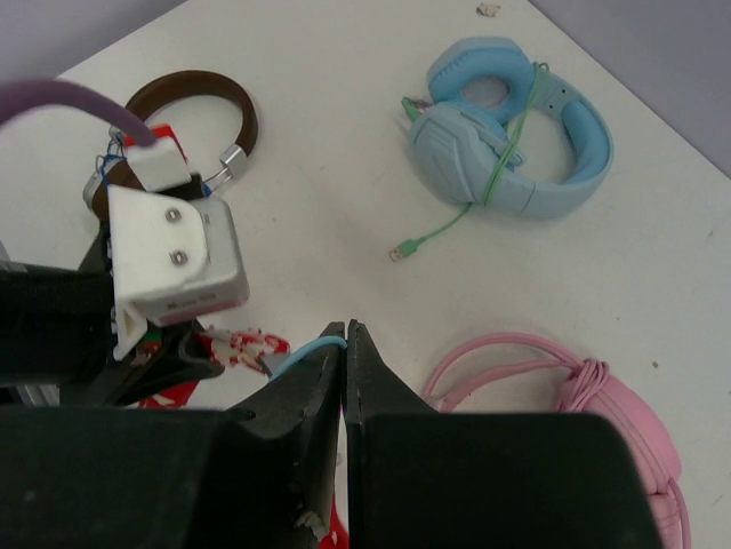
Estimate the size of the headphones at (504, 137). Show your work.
True size ≈ 20.1 cm
Edges: (427, 79), (586, 200)
Apparent size = √((586 - 427)² + (200 - 79)²) = 200 px
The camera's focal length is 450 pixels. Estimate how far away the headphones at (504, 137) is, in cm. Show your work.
Distance from the camera = focal length × true size / apparent size = 450 × 20.1 / 200 = 45.2 cm
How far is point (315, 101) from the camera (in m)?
0.543
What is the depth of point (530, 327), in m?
0.457
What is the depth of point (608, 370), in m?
0.372
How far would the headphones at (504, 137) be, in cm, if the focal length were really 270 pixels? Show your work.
Distance from the camera = focal length × true size / apparent size = 270 × 20.1 / 200 = 27.1 cm
